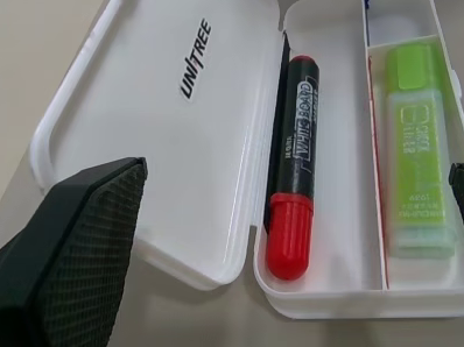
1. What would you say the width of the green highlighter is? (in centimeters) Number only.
2.1
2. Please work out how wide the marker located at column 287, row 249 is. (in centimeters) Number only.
1.4
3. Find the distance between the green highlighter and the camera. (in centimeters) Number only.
16.0
